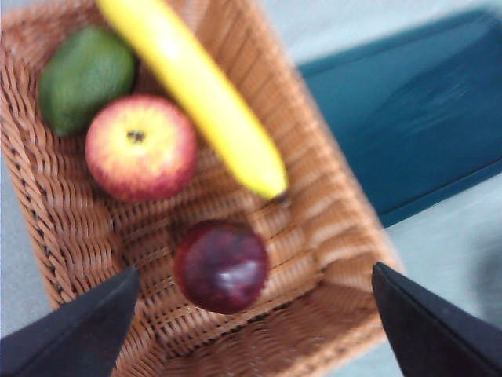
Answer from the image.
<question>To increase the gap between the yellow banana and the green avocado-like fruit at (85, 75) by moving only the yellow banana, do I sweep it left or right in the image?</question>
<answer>right</answer>
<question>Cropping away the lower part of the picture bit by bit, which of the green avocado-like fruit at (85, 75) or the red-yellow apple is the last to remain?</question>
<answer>the green avocado-like fruit</answer>
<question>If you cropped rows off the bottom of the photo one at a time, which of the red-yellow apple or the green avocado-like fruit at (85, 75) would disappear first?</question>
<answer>the red-yellow apple</answer>
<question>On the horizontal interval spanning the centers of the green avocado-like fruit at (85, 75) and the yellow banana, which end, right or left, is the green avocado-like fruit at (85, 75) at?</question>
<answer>left</answer>
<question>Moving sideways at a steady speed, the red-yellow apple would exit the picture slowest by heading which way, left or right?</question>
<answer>right</answer>
